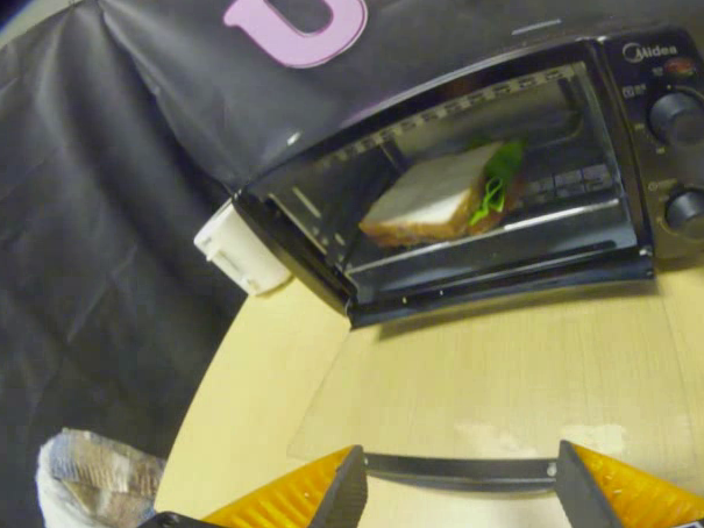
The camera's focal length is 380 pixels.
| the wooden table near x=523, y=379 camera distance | 237 millimetres |
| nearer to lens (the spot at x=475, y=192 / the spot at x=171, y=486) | the spot at x=475, y=192 |
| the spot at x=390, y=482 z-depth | 244 millimetres |
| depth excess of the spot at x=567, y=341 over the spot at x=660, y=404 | 75 millimetres |
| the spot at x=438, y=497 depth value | 210 millimetres |
